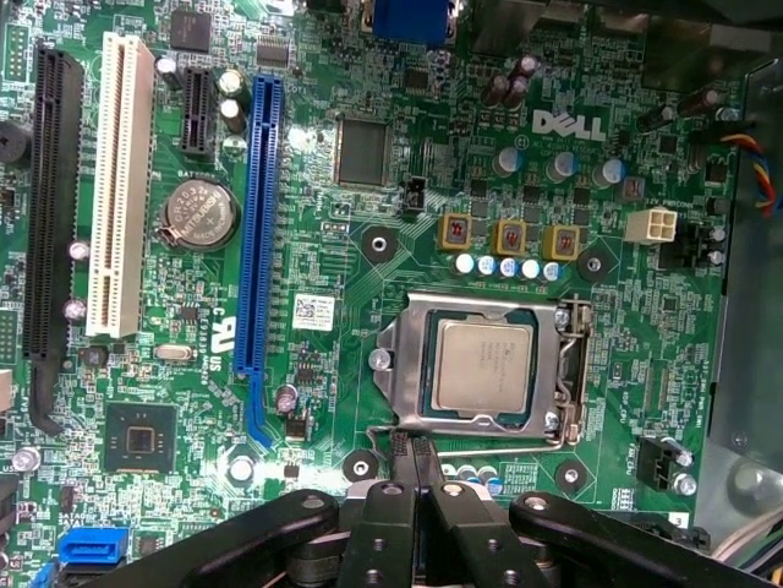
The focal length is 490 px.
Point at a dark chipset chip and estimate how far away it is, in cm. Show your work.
Pixel: (191, 27)
Edges: (170, 29), (209, 33)
Size in the image = √((209 - 170)² + (33 - 29)²) = 39 px
Real size ≈ 1.2 cm
Depth = focal length · real size / size in the image = 490 · 1.2 / 39 = 15.1 cm
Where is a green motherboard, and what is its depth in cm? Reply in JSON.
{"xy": [395, 183], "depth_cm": 16.0}
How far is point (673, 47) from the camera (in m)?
0.15
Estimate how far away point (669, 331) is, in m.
0.17
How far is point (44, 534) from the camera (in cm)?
15.4
